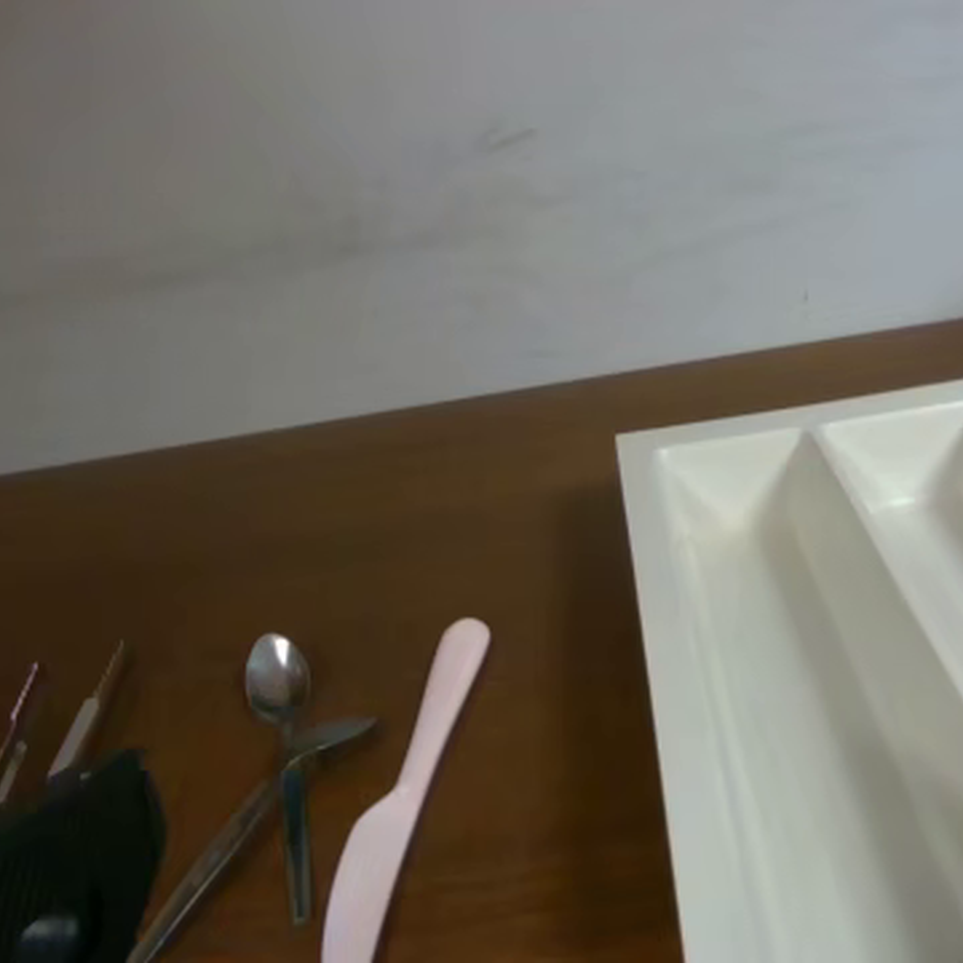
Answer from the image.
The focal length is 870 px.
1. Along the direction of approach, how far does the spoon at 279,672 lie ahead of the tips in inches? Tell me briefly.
Around 8.8 inches forward.
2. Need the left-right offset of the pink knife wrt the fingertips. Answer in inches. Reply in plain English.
2.8 inches to the left to line up with the pink knife.
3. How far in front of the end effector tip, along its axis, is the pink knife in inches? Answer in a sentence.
I'd say 5.6 inches.
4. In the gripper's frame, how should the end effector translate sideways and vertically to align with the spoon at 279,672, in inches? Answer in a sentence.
To line the gripper up with the spoon at 279,672 in its own frame, it should move 5.0 inches to the left and 6.4 inches down.
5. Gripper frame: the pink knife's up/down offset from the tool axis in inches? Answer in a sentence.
Offset is 6.9 inches down.
